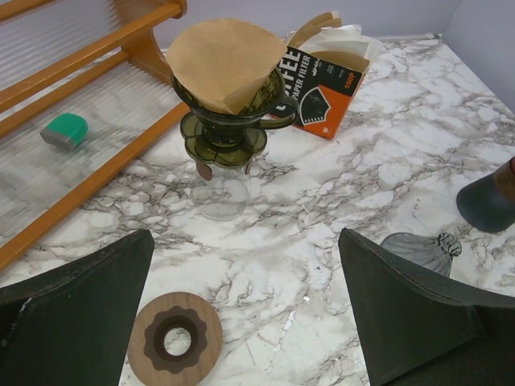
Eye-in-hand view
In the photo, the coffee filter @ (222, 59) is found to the left of the gripper.
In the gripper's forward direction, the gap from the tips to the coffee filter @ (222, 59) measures 19.0 centimetres.
